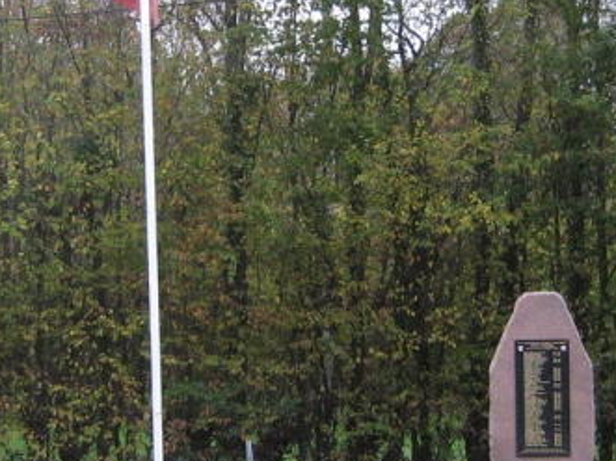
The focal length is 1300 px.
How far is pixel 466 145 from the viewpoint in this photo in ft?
69.1

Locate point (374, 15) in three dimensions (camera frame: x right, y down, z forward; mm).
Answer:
(1085, -3508, 21277)

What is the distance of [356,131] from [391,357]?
3722 millimetres

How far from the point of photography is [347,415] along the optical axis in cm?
2171

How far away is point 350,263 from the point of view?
21332 millimetres

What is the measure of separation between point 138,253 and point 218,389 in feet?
8.50

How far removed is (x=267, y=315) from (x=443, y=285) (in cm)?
295

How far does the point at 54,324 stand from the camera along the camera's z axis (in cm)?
2096

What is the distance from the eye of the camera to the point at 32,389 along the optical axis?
2129 cm

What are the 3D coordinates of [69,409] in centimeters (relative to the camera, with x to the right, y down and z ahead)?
(-388, 293, 2093)

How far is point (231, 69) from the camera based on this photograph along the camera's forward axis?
2130cm

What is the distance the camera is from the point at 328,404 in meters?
21.8

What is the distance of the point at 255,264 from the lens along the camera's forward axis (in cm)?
2142

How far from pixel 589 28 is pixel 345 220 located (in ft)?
16.8

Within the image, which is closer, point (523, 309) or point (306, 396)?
point (523, 309)

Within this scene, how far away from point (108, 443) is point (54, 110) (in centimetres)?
560

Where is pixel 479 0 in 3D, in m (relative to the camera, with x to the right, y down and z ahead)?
(2.78, -3.76, 21.52)

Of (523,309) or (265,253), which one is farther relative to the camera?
(265,253)

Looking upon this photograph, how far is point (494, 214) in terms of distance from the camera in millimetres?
20716

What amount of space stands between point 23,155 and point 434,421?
8.05 metres

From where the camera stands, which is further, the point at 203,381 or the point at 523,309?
the point at 203,381
